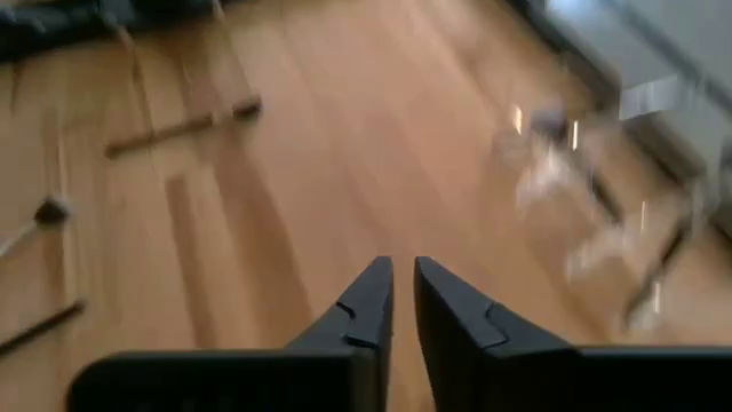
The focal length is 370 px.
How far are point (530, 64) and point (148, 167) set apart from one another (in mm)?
389

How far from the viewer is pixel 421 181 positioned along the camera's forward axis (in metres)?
0.326

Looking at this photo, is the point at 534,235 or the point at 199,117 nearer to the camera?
the point at 534,235

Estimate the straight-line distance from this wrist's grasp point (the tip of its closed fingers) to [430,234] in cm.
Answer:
19.8

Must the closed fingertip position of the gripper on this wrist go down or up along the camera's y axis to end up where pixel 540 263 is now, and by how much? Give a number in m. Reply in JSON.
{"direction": "down", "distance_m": 0.026}

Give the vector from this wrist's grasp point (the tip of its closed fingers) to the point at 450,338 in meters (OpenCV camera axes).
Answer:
(0.005, 0.007, -0.035)

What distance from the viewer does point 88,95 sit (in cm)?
38.1

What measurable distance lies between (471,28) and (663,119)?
8.32 inches

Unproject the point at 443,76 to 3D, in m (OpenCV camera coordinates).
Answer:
(0.072, -0.134, 0.381)

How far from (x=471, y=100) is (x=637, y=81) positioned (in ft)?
0.552

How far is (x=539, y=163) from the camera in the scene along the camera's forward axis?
1.080 ft

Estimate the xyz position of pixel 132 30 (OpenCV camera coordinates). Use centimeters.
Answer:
(-27.2, -19.9, 41.6)

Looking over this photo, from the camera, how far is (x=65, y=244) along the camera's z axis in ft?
1.009

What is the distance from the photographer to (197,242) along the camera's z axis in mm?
306

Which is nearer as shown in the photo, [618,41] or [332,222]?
[332,222]

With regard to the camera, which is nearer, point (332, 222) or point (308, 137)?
point (332, 222)

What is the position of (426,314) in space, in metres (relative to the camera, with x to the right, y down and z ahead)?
(0.013, 0.026, 0.089)

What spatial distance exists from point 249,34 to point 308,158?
0.186 meters

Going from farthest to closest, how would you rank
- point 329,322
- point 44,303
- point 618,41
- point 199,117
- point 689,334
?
point 618,41 > point 199,117 > point 44,303 > point 689,334 > point 329,322

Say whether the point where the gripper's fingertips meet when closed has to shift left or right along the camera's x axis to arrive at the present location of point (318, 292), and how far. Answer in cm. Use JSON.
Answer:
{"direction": "left", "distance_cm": 5.2}

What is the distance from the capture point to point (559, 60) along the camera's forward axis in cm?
38.6

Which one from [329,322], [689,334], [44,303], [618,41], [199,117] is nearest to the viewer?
[329,322]

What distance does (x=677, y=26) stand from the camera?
0.404 m

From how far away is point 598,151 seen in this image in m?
0.334

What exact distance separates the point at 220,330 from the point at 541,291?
24.2 centimetres

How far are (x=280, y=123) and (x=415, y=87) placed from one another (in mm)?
139

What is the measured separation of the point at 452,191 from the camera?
32.1cm
